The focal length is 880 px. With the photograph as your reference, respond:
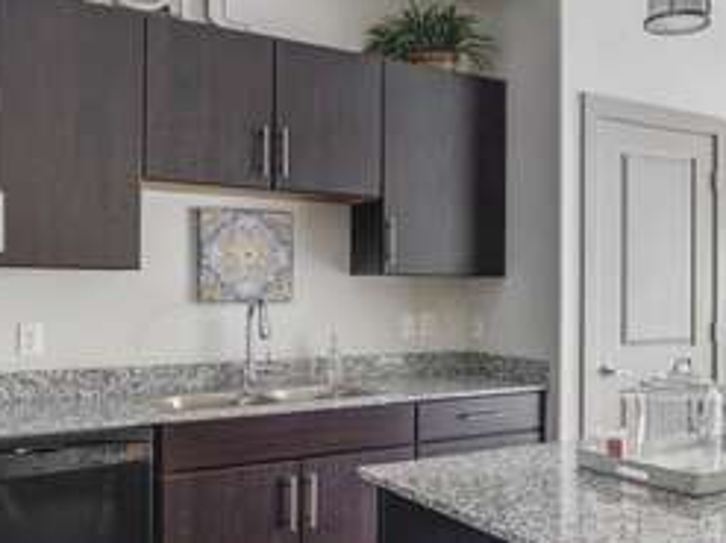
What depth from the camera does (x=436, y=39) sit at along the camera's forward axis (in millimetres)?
3825

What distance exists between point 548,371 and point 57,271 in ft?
6.21

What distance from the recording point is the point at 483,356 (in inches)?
155

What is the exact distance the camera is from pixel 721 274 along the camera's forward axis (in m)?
4.00

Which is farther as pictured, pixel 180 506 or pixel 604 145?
pixel 604 145

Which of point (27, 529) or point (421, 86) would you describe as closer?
point (27, 529)

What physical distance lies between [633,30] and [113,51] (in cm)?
212

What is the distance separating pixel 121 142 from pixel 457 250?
4.55ft

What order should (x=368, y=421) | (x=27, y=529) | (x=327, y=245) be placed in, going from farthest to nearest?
(x=327, y=245) → (x=368, y=421) → (x=27, y=529)

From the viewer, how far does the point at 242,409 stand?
3.08 meters

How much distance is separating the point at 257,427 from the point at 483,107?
171 centimetres

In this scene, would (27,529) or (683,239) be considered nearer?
(27,529)

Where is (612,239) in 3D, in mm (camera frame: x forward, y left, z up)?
(3670, -1090, 141)

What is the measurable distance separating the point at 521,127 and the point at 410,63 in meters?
0.55

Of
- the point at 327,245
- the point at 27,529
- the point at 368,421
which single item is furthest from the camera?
the point at 327,245

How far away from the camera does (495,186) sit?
151 inches

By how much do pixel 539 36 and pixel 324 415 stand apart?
1.83m

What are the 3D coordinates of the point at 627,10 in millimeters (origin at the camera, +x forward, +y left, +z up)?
(3739, -1171, 1148)

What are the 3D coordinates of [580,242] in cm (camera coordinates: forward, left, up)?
(357, -92, 12)

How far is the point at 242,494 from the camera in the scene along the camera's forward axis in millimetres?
3034

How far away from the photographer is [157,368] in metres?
3.53

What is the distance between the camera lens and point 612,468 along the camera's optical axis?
173 cm

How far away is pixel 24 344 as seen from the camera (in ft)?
11.0
